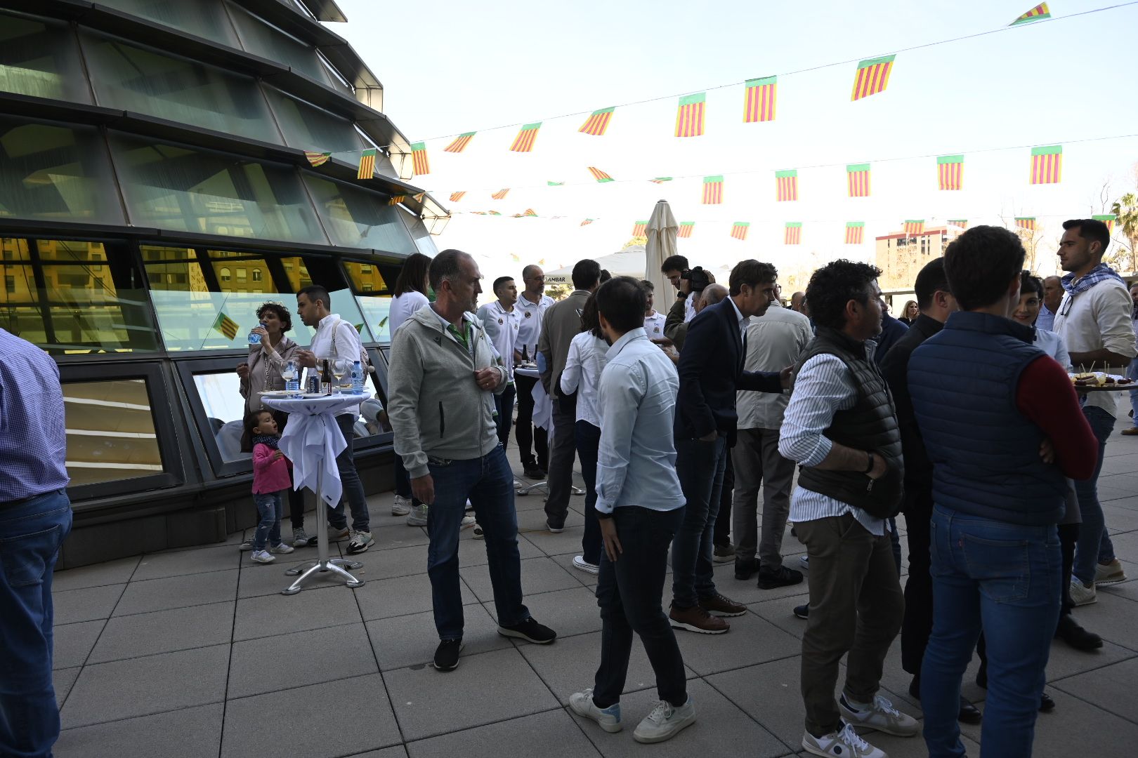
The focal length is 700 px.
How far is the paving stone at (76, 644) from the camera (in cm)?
424.6
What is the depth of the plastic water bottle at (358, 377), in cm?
574.2
